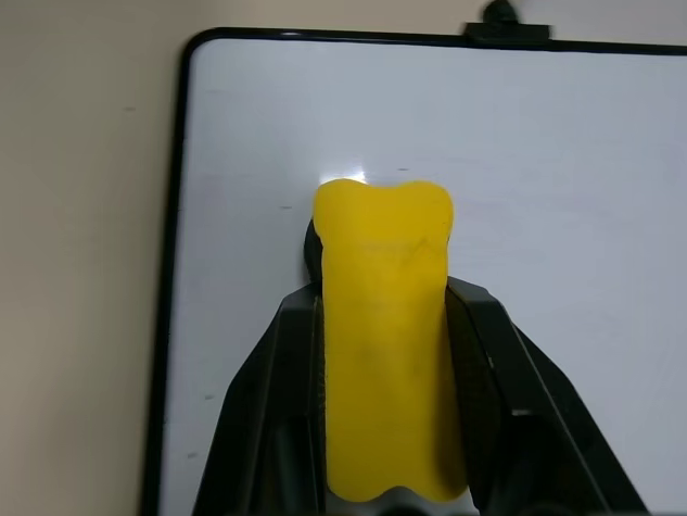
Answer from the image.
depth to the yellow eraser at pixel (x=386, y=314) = 8.7 centimetres
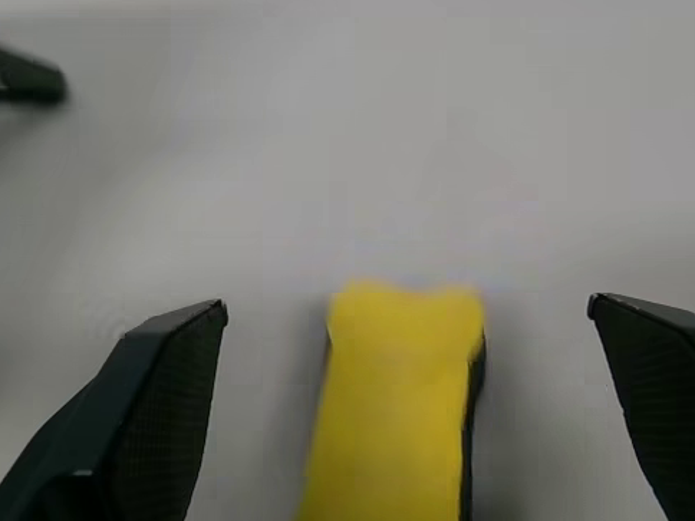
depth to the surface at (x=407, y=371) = 12.5 centimetres
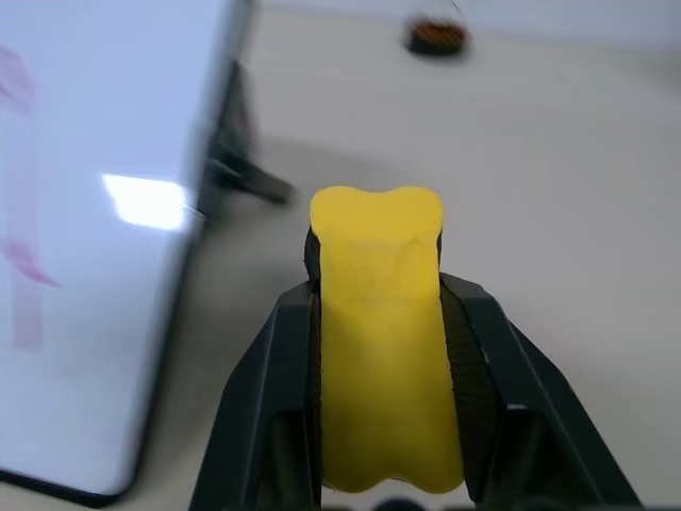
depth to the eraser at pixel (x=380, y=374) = 8.1 centimetres
